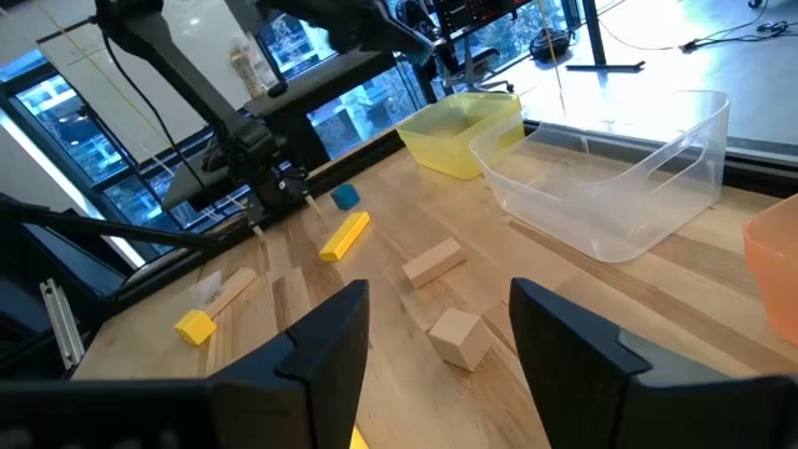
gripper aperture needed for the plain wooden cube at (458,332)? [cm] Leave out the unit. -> 4.1
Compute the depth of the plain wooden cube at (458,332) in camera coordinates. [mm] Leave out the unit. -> 292
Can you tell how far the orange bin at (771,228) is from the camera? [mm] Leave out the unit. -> 213
